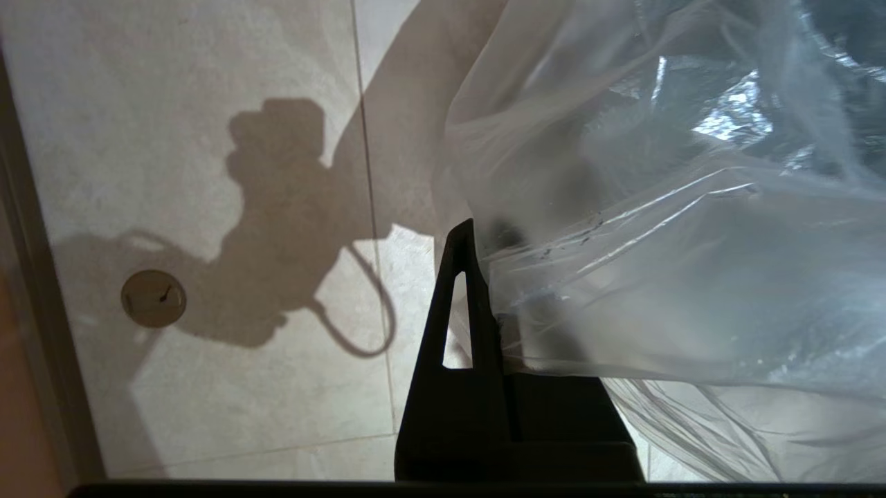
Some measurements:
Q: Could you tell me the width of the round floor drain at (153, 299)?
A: 6.1 cm
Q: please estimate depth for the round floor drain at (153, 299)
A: 44.5 cm
